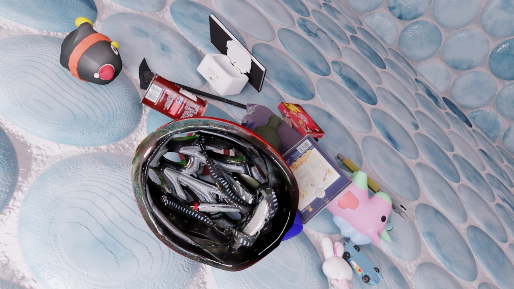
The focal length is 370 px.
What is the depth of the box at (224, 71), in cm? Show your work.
Edges: (210, 86), (248, 51)
Physical size ~ 12.9 cm
Apparent size = sqrt((248 - 210)**2 + (86 - 51)**2) = 52 px
Depth = focal length * physical size / apparent size = 370 * 12.9 / 52 = 91.8 cm
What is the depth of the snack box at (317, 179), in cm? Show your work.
Edges: (284, 153), (328, 203)
Physical size ~ 14.9 cm
Apparent size = sqrt((328 - 284)**2 + (203 - 153)**2) = 67 px
Depth = focal length * physical size / apparent size = 370 * 14.9 / 67 = 82.3 cm
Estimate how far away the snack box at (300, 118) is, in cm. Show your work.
Edges: (283, 102), (316, 138)
Physical size ~ 14.3 cm
Apparent size = sqrt((316 - 283)**2 + (138 - 102)**2) = 49 px
Depth = focal length * physical size / apparent size = 370 * 14.3 / 49 = 108.0 cm
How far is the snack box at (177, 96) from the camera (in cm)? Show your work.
Edges: (147, 88), (202, 116)
Physical size ~ 12.8 cm
Apparent size = sqrt((202 - 147)**2 + (116 - 88)**2) = 62 px
Depth = focal length * physical size / apparent size = 370 * 12.8 / 62 = 76.4 cm
